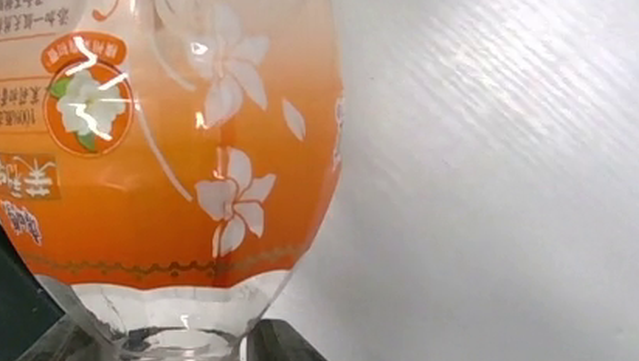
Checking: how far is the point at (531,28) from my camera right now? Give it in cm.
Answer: 21.8 centimeters
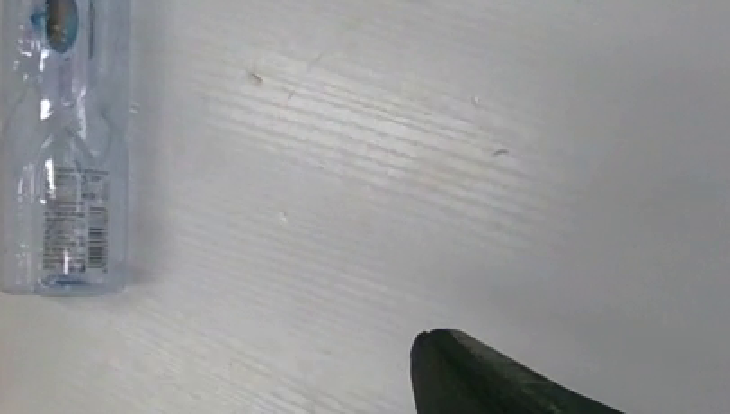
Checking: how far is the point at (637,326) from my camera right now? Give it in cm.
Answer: 32.0 centimeters
